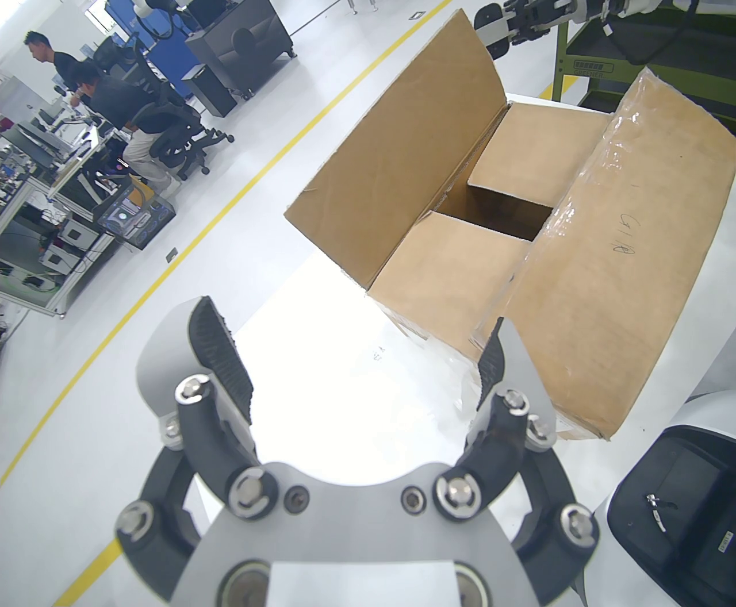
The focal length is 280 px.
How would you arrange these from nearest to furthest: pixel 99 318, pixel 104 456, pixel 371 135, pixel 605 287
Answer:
1. pixel 605 287
2. pixel 371 135
3. pixel 104 456
4. pixel 99 318

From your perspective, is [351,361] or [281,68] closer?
[351,361]

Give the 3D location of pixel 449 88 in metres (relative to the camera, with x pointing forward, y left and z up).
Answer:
(0.288, -0.100, 0.239)

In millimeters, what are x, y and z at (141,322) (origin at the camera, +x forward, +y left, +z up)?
(1965, 1603, -114)

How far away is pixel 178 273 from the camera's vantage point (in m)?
2.03

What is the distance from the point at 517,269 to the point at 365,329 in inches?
10.89

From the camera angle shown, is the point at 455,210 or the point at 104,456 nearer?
the point at 455,210

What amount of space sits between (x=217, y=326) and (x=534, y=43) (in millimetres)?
2425

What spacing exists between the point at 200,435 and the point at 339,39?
3.71 meters

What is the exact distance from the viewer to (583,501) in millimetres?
278

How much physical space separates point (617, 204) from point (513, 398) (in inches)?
10.09

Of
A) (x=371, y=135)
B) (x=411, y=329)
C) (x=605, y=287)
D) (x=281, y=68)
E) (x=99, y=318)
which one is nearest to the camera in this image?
(x=605, y=287)

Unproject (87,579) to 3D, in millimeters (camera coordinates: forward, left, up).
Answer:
(1198, 1407, -1416)

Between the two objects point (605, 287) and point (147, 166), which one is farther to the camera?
point (147, 166)

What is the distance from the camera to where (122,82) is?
2.08 m

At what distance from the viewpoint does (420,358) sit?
0.42 metres

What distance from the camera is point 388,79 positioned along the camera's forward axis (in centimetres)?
194.5

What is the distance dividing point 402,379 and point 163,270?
2.40 meters

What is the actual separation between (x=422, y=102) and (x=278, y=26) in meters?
3.65

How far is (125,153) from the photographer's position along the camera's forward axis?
2.29 m

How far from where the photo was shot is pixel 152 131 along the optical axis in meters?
2.29

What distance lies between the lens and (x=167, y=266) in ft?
7.01

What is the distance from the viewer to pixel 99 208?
2200 mm
